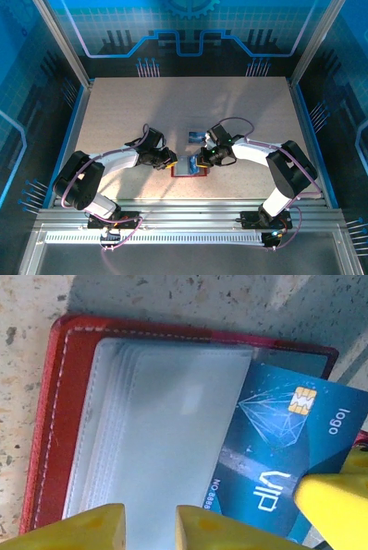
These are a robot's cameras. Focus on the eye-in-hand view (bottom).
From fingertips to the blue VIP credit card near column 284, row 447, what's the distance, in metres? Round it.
roughly 0.07 m
